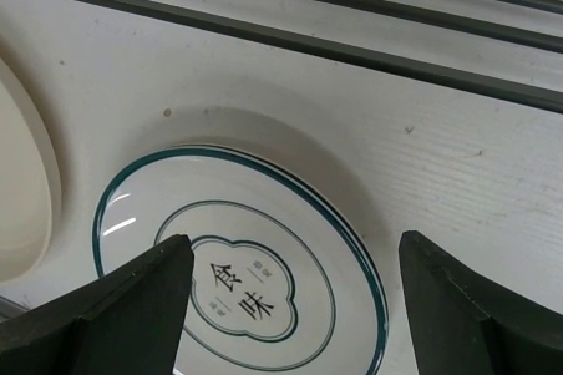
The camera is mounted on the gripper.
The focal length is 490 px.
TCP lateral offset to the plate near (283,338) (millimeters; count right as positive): -12
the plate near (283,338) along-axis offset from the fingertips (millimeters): 33
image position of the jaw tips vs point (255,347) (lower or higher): higher
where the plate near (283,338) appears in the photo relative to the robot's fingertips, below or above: below
